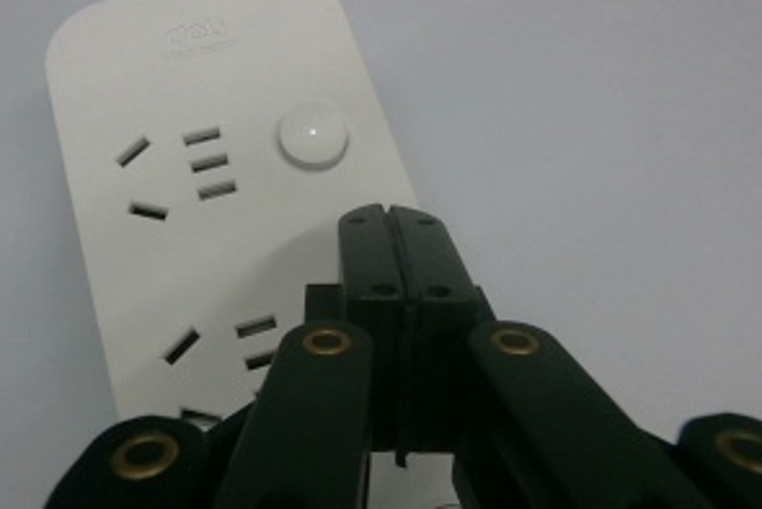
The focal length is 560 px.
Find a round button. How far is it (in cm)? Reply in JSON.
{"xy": [313, 135], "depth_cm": 11.7}
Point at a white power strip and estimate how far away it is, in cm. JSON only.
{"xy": [231, 145], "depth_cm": 11.6}
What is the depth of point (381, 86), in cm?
16.2
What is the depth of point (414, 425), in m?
0.085
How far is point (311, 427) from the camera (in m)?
0.062
